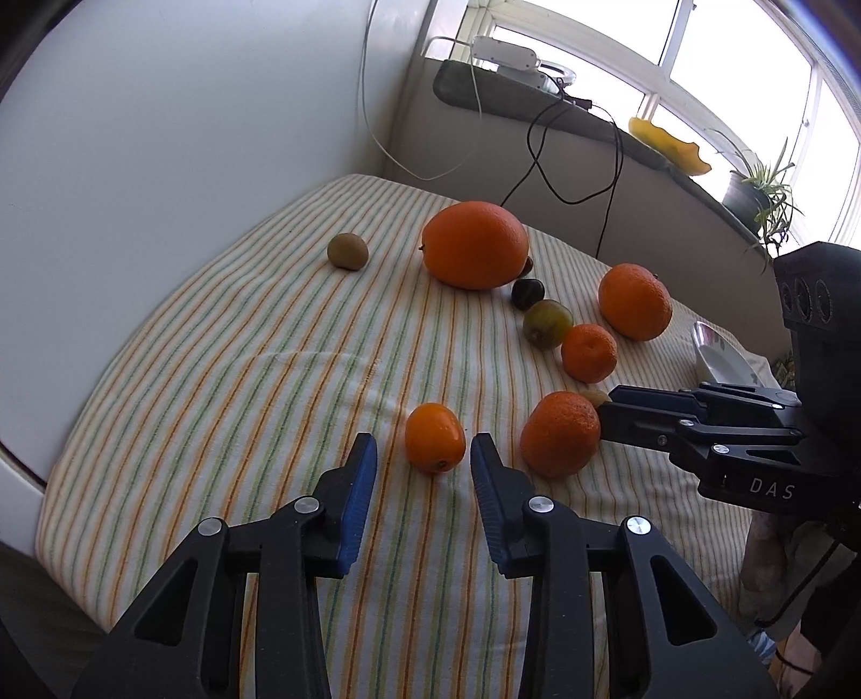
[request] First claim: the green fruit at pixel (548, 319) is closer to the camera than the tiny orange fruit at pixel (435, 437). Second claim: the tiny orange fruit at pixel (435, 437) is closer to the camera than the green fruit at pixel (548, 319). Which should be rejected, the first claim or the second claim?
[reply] the first claim
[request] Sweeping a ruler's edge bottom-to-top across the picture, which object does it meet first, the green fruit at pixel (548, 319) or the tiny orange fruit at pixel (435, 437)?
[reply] the tiny orange fruit
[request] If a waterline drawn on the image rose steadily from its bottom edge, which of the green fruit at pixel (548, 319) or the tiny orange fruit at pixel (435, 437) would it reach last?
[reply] the green fruit
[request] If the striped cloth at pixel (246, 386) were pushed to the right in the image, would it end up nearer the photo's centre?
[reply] yes
